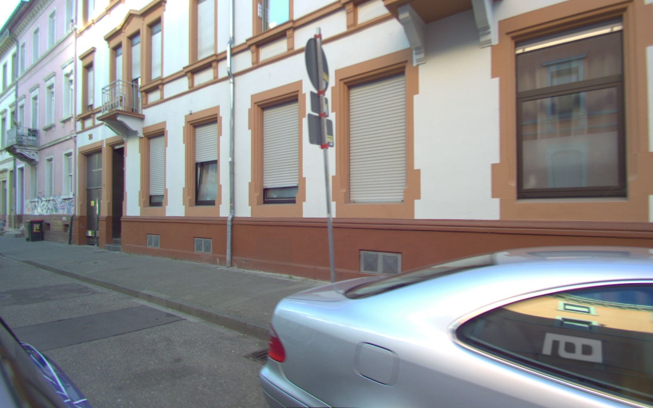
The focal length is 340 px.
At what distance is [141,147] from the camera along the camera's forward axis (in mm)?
11082

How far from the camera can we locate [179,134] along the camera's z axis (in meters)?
9.69

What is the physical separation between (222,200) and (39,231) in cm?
1369

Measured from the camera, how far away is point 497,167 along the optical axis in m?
4.83

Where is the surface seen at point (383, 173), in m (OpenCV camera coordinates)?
(1.13, -0.52, 6.14)

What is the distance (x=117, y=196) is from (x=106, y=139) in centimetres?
211

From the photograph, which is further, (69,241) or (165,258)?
(69,241)

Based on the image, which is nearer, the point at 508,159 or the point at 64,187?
the point at 508,159

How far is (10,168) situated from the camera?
21.0 meters

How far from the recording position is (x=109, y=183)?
1267cm

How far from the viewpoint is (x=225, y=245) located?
27.4 ft

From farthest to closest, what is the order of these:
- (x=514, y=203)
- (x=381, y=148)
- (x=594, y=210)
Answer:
(x=381, y=148) > (x=514, y=203) > (x=594, y=210)

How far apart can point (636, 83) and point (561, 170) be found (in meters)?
1.23

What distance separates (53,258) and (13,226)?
13.2 meters

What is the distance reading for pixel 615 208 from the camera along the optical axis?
13.4ft

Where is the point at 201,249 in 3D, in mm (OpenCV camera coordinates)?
(-3200, 1218, 9053)

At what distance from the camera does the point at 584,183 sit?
14.6 feet

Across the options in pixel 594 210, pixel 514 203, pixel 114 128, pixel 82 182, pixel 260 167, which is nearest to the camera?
pixel 594 210

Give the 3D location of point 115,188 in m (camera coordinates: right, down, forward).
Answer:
(-7.81, -0.51, 12.86)

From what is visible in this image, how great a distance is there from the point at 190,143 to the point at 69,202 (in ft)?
30.6

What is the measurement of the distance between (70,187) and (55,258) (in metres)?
5.94

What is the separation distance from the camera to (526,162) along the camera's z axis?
4857 millimetres

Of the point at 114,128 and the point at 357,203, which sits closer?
the point at 357,203
